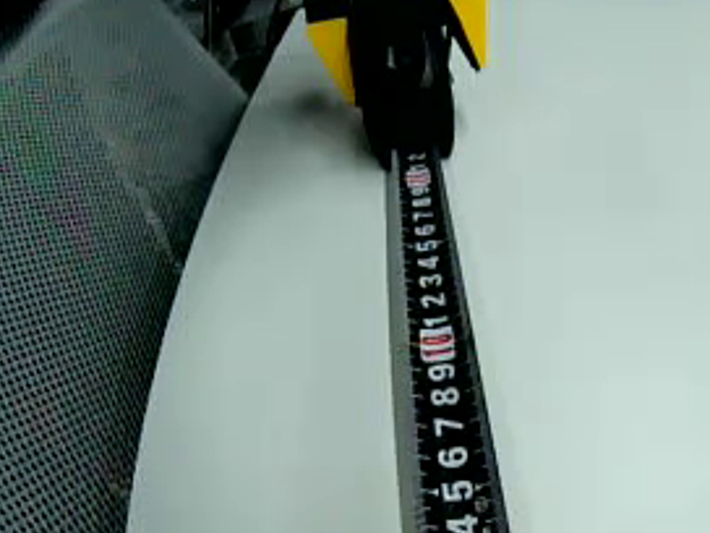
**Question:** Distance from the surface at <497, 437> to the surface at <361, 223> (metres)?
**Answer:** Approximately 0.114 metres

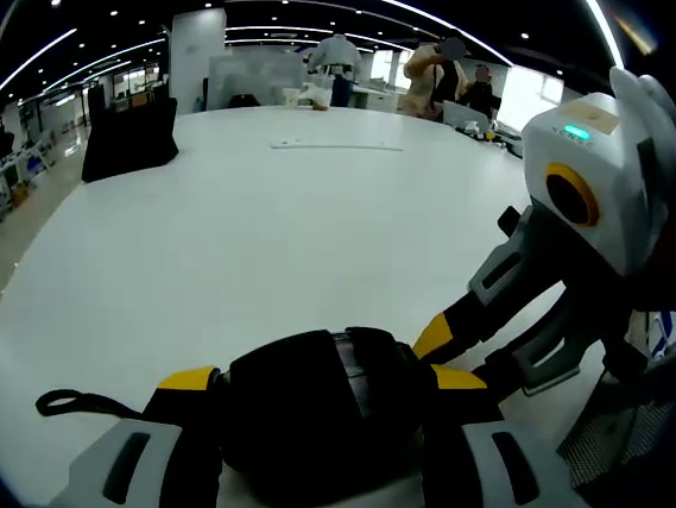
**Question:** Distance from the surface at <289, 183> to the surface at <473, 238> (metres)?
**Answer:** Approximately 0.263 metres

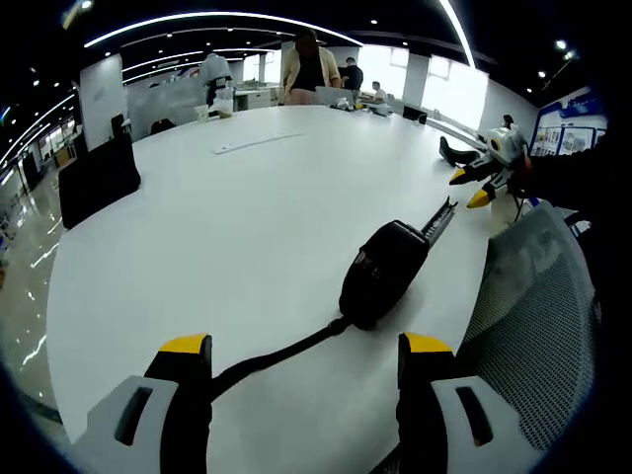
**Question:** Distance from the surface at <406, 135> to the surface at <342, 156> (metres)?
**Answer:** Approximately 0.600 metres

